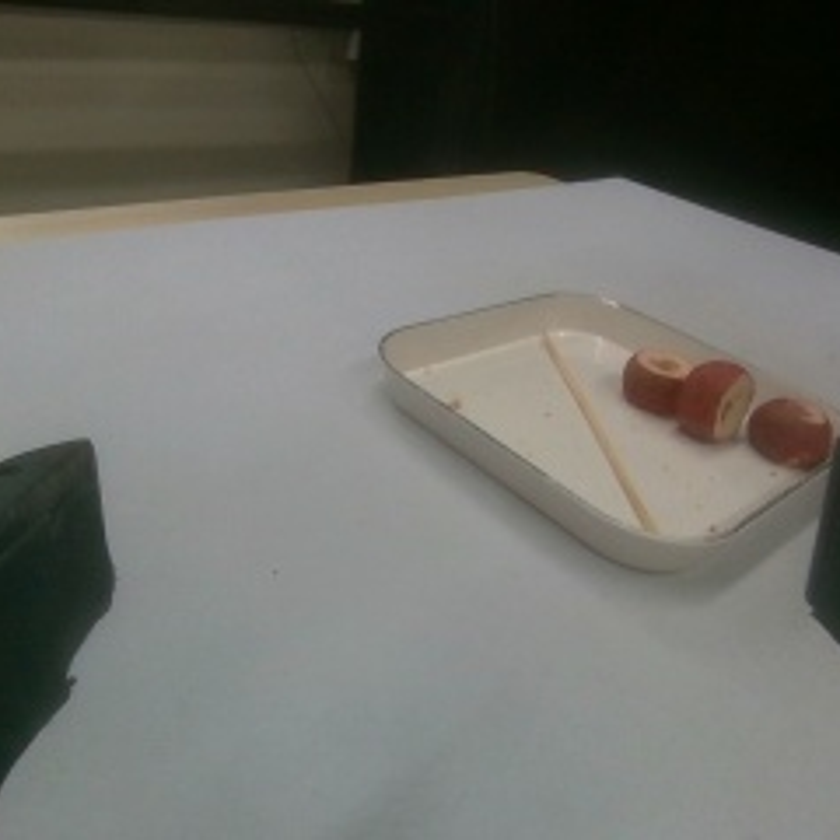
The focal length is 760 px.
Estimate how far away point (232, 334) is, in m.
0.330
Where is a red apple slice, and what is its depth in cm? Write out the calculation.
Position in the image: (719, 386)
Endpoints: (697, 434), (733, 362)
Apparent size = √((733 - 697)² + (434 - 362)²) = 80 px
Real size ≈ 3.1 cm
Depth = focal length · real size / apparent size = 760 · 3.1 / 80 = 29.4 cm
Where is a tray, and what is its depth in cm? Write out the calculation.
Position in the image: (477, 383)
Endpoints: (468, 312), (780, 538)
Apparent size = √((780 - 468)² + (538 - 312)²) = 385 px
Real size ≈ 15.4 cm
Depth = focal length · real size / apparent size = 760 · 15.4 / 385 = 30.4 cm
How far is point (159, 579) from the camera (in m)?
0.205
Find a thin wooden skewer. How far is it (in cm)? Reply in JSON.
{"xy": [565, 369], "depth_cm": 33.6}
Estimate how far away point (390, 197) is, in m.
0.604
